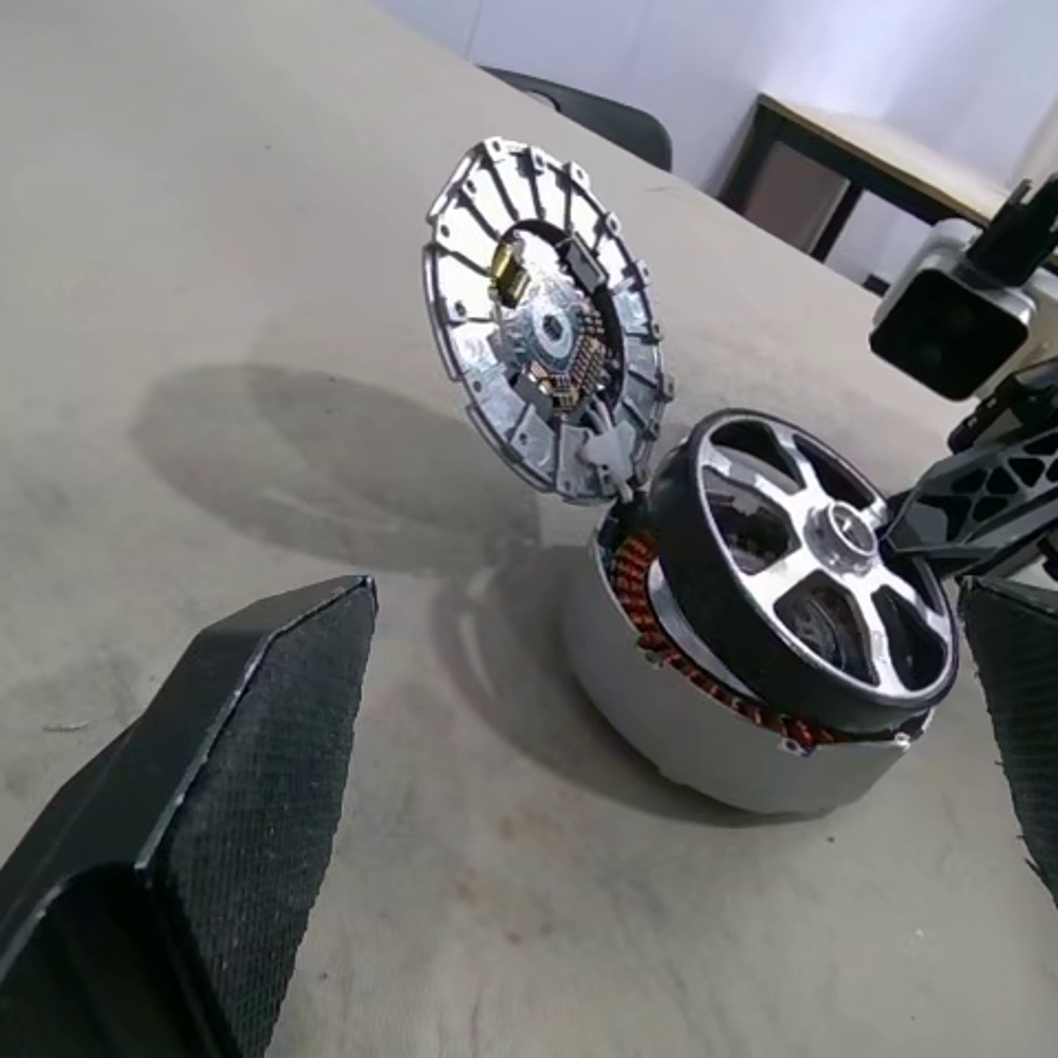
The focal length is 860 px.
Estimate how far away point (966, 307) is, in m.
0.27
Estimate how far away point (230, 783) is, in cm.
6.6
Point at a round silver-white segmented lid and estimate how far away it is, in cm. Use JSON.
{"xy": [547, 349], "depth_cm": 18.9}
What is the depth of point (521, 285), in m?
0.18
